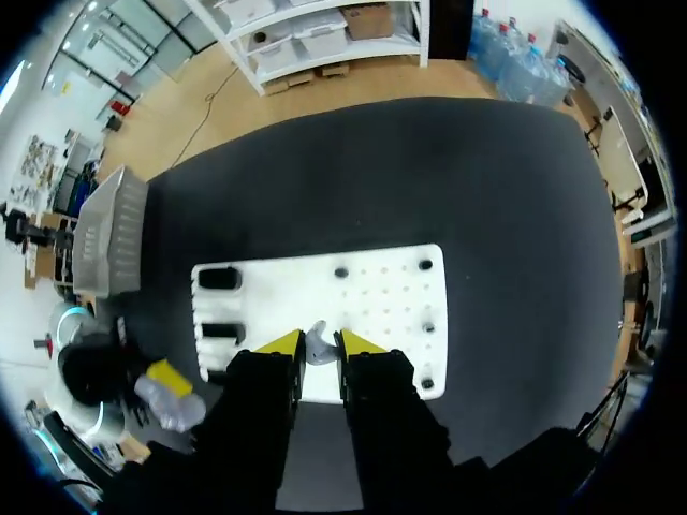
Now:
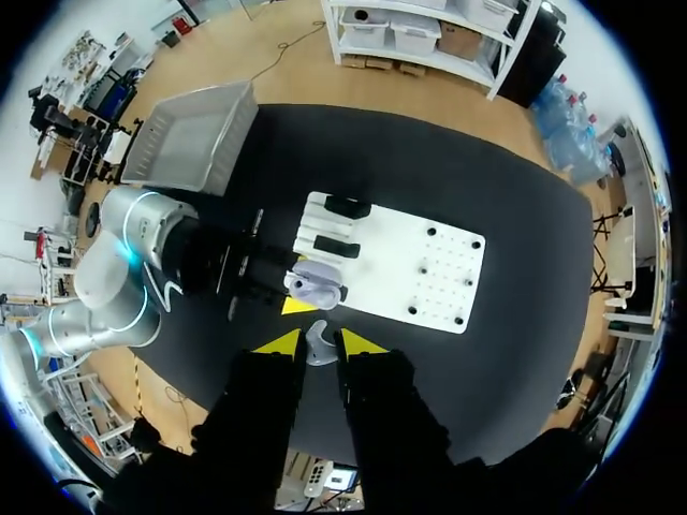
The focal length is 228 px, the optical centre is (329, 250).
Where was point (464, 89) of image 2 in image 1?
[395, 68]
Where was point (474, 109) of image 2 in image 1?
[412, 82]
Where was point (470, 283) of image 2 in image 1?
[433, 327]
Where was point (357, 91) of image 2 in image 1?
[289, 114]
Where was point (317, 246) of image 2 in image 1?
[206, 335]
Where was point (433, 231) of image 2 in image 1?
[343, 271]
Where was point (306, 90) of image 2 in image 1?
[240, 132]
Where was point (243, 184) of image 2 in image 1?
[148, 274]
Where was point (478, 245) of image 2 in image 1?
[430, 263]
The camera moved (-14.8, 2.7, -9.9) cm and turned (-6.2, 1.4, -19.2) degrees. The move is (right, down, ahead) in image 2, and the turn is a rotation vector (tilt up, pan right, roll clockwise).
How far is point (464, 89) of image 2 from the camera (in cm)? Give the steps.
Same point in image 1: (395, 68)
Lens distortion: too large to triangulate
Depth by eye ~ 108.5 cm
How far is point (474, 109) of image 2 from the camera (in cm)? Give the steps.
Same point in image 1: (412, 82)
Lens distortion: too large to triangulate
Depth by eye ~ 106.4 cm
